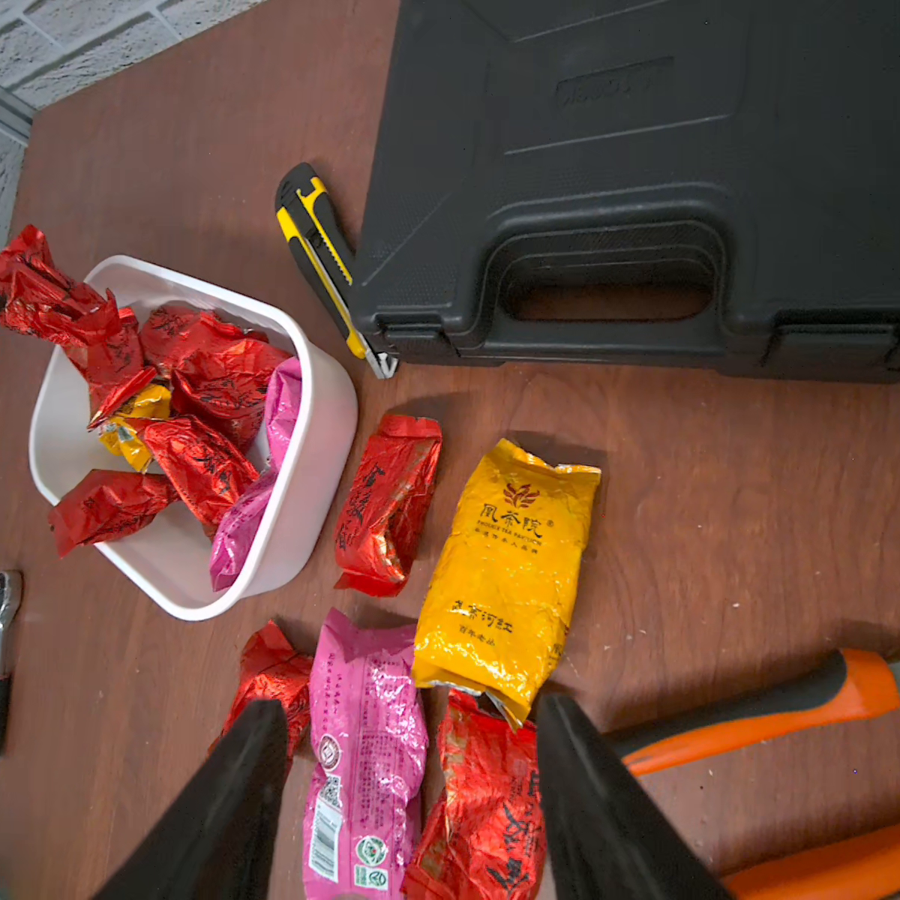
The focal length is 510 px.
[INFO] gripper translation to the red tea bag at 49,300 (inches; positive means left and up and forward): +9, +1, +10
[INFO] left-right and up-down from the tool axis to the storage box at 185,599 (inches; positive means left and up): +5, -4
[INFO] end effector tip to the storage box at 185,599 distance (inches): 9
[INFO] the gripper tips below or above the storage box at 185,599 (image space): below
